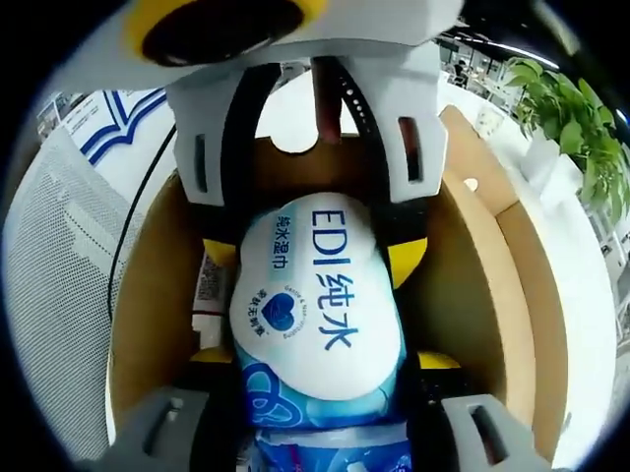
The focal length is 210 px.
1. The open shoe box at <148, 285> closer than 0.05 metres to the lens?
no
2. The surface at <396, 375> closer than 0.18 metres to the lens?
yes
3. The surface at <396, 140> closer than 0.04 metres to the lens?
no
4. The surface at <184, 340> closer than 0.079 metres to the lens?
no
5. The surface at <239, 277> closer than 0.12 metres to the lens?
yes
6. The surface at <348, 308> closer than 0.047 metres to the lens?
no
